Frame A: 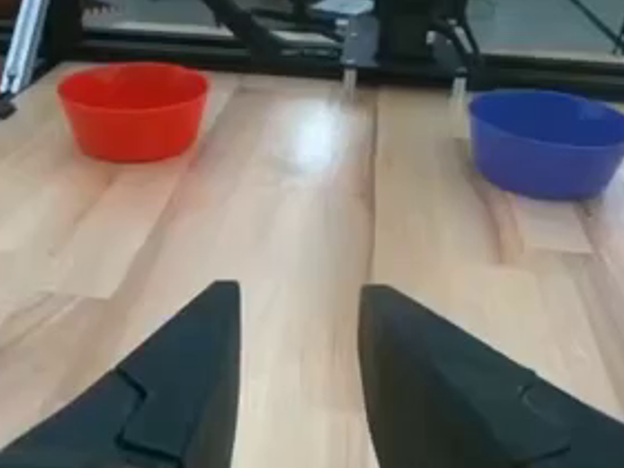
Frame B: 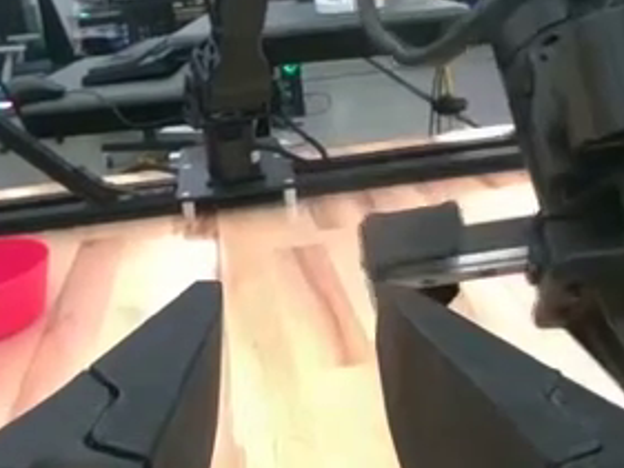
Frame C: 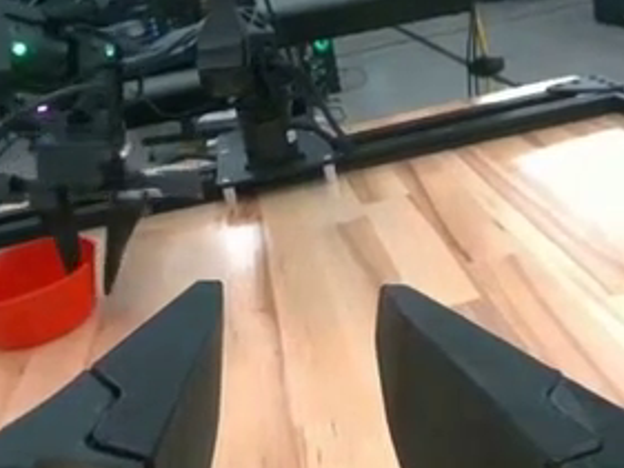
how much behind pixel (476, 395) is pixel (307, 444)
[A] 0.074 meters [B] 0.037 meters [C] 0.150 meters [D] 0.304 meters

D

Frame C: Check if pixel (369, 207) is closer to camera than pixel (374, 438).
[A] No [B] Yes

A

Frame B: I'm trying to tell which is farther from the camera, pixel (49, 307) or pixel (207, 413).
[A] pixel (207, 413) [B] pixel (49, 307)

B

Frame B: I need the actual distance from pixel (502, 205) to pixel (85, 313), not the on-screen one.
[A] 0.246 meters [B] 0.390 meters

B

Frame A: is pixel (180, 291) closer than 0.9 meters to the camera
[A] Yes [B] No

A

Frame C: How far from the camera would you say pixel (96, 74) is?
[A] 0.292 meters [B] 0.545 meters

B

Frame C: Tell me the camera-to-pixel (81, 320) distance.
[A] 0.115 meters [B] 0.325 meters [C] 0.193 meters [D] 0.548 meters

D

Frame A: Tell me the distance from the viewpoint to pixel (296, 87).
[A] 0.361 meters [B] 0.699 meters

B

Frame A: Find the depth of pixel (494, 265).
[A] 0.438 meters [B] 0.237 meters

A

